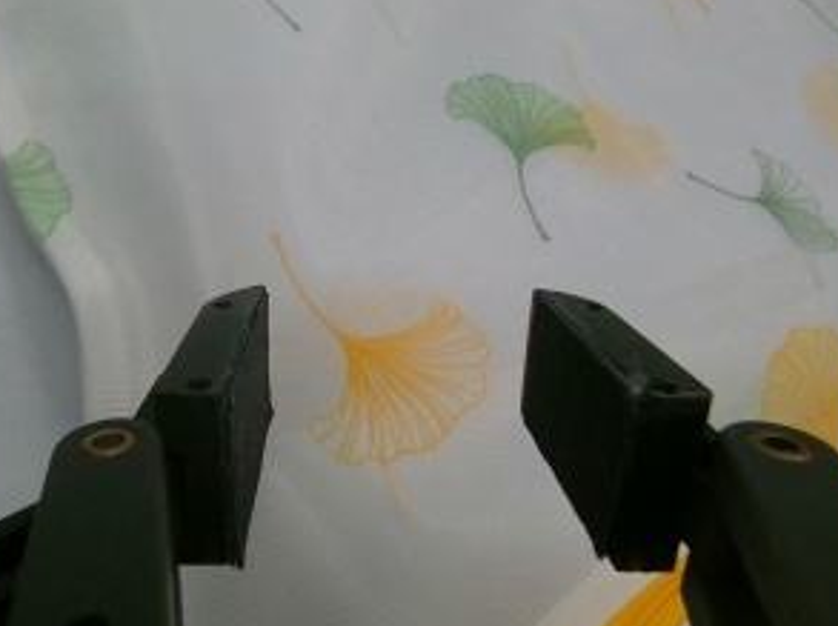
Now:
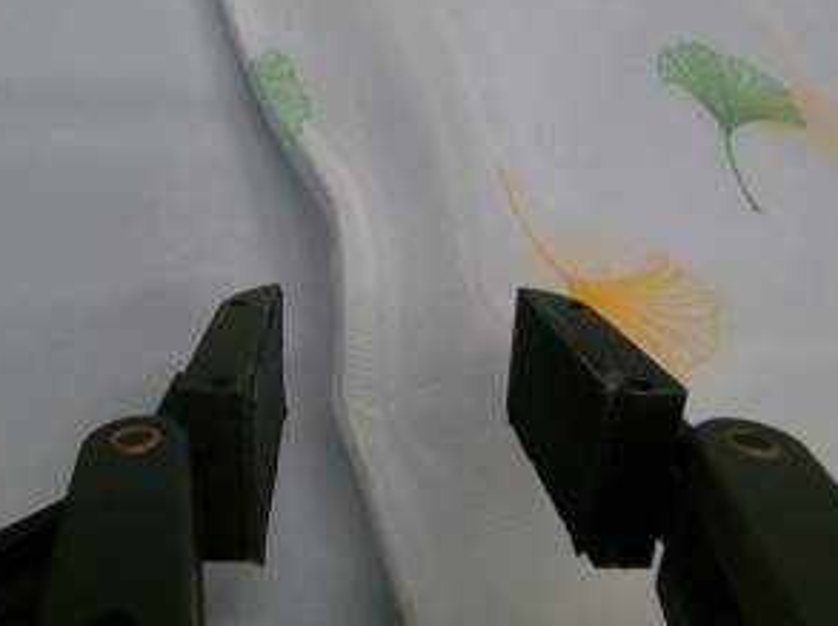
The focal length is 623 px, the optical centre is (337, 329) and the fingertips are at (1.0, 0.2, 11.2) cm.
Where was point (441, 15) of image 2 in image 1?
[215, 78]
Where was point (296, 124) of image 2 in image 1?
[49, 223]
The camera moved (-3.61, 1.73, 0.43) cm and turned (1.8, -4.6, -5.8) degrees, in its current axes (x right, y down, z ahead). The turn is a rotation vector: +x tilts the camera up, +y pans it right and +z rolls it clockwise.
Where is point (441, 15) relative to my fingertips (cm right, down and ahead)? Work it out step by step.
In image 1: (215, 78)
Lens distortion: small
With the camera's turn undone = (215, 78) rotated by (-1.8, 4.6, 5.8) degrees = (292, 95)
Shift in x = 292 - 441 = -149 px
Pixels from centre = 292 - 337 = -45 px
Depth = (focal length × move right - pixels from centre × move ahead) / shift = (623 × (-3.61) - (-45) × 0.43) / (-149) = (-2249.03 - (-19.35)) / (-149) = -2229.68 / (-149) = 15.0 cm
Right of the camera = (x - centre x) × depth / focal length = (441 - 337) × 15.0 / 623 = 2.5 cm
Down from the camera = (y - centre y) × depth / focal length = (15 - 329) × 15.0 / 623 = -7.6 cm
From the fingertips = (right, down, depth) - fingertips = (2.5, -7.6, 15.0) - (1.0, 0.2, 11.2) = (1.5, -7.8, 3.8) cm
Between the fingers? no
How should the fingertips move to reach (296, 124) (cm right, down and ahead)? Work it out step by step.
In image 1: (49, 223)
Lens distortion: small
With the camera's turn undone = (49, 223) rotated by (-1.8, 4.6, 5.8) degrees = (120, 221)
Shift in x = 120 - 296 = -176 px
Pixels from centre = 120 - 337 = -217 px
Depth = (focal length × move right - pixels from centre × move ahead) / shift = (623 × (-3.61) - (-217) × 0.43) / (-176) = (-2249.03 - (-93.31)) / (-176) = -2155.72 / (-176) = 12.2 cm
Right of the camera = (x - centre x) × depth / focal length = (296 - 337) × 12.2 / 623 = -0.8 cm
Down from the camera = (y - centre y) × depth / focal length = (124 - 329) × 12.2 / 623 = -4.0 cm
From the fingertips = (right, down, depth) - fingertips = (-0.8, -4.0, 12.2) - (1.0, 0.2, 11.2) = (-1.8, -4.2, 1.0) cm
Between the fingers? no
